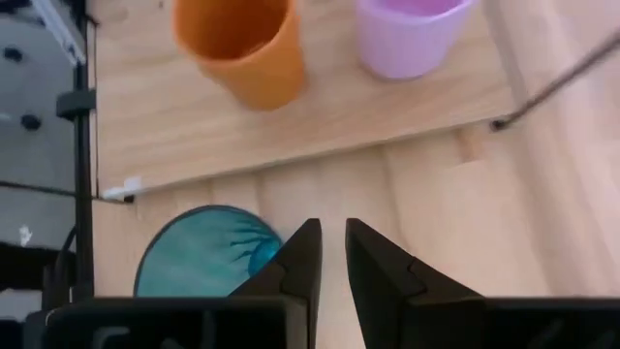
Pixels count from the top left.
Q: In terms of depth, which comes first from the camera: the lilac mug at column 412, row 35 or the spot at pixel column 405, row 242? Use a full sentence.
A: Comparing the lilac mug at column 412, row 35 with the spot at pixel column 405, row 242, the nearer to the camera is the lilac mug at column 412, row 35.
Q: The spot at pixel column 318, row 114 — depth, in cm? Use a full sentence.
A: Looking through the camera, the spot at pixel column 318, row 114 is about 28.6 centimetres away.
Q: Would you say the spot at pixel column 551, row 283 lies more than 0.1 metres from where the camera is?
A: yep
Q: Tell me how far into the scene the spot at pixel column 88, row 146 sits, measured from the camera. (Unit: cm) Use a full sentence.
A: From the lens, the spot at pixel column 88, row 146 is about 36.7 centimetres away.
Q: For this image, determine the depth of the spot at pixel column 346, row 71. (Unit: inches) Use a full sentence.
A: The spot at pixel column 346, row 71 sits 11.5 inches from the camera.
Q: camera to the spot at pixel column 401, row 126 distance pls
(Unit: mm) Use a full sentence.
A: Seen from the camera, the spot at pixel column 401, row 126 lies at a depth of 273 millimetres.
